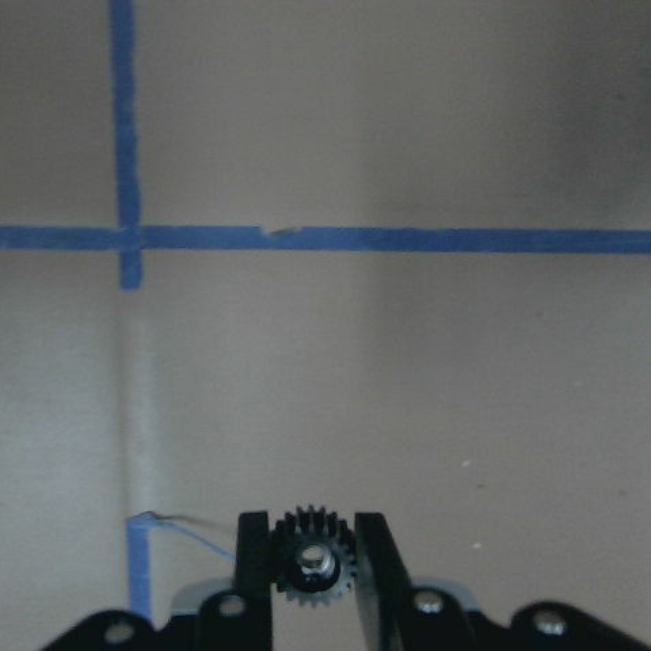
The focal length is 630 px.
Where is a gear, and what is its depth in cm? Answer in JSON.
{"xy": [313, 543], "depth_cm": 14.6}
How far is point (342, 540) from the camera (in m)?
0.148
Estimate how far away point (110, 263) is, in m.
0.261
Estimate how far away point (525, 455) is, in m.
0.276
